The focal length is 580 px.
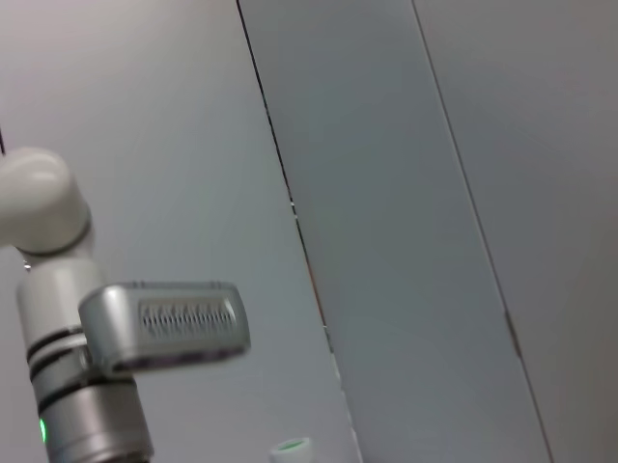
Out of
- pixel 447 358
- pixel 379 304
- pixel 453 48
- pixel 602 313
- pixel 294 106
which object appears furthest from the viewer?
pixel 294 106

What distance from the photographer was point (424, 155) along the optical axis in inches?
26.14

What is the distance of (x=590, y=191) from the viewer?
49.6 cm

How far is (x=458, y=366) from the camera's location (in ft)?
2.236

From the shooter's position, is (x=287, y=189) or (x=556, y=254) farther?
(x=287, y=189)

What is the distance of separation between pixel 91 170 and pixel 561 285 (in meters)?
0.640

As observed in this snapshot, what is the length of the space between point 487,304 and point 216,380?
16.78 inches

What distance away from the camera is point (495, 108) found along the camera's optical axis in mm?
565

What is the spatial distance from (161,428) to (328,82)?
0.531m

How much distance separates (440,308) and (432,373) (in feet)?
0.308

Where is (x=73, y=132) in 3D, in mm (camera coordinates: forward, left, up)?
(844, 346, 143)

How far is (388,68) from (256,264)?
0.380 m

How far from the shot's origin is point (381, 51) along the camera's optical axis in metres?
0.695

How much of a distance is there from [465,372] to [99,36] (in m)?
0.709

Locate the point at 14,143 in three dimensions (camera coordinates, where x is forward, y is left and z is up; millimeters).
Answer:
(809, 413, 123)

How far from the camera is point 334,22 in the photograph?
771 mm

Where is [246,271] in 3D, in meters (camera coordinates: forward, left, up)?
(0.911, 0.108, -0.061)

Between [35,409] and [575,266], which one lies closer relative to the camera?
[575,266]

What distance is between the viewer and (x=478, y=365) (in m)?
0.652

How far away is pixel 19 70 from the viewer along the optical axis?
83.0 cm

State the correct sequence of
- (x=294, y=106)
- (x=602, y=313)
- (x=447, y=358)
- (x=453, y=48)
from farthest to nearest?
(x=294, y=106) → (x=447, y=358) → (x=453, y=48) → (x=602, y=313)

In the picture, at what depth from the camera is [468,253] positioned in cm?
63.2

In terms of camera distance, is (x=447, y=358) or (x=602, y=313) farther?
(x=447, y=358)
